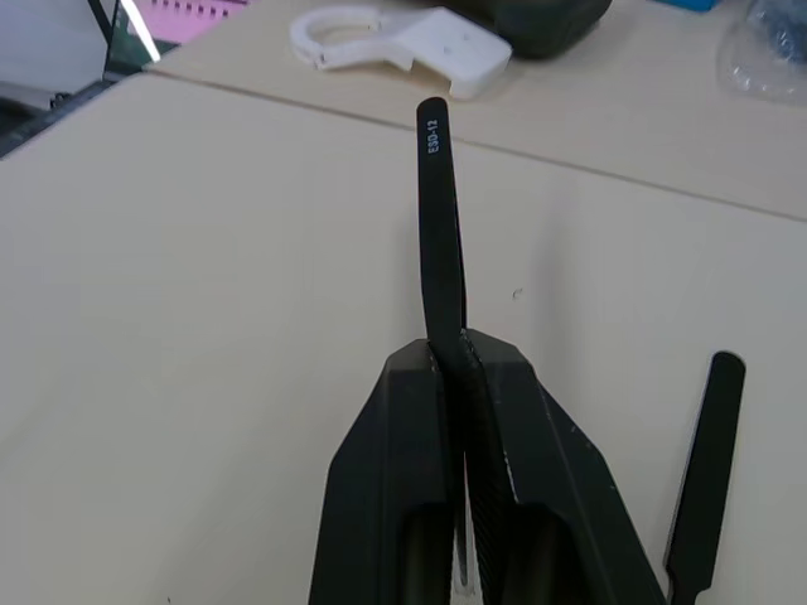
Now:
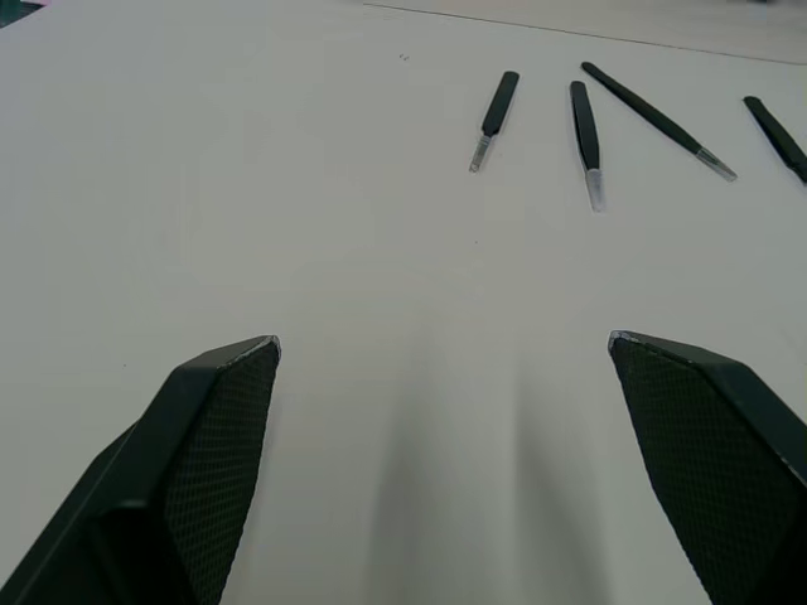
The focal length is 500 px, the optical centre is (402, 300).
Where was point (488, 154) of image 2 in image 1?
out of view
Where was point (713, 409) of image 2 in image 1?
on the gripper
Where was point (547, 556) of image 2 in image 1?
out of view
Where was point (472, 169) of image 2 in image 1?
out of view
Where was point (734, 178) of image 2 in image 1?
out of view
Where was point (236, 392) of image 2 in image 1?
on the gripper
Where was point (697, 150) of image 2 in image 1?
out of view
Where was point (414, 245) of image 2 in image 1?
out of view
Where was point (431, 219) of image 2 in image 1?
out of view
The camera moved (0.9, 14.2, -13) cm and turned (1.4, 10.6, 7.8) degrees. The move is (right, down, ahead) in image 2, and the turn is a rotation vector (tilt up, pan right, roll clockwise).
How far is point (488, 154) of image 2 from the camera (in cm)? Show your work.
In image 1: out of view, so can't triangulate
Depth by eye ≈ 23.1 cm
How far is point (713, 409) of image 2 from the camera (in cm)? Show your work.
In image 1: it moves with the camera, so can't triangulate
Depth by eye ≈ 6.9 cm
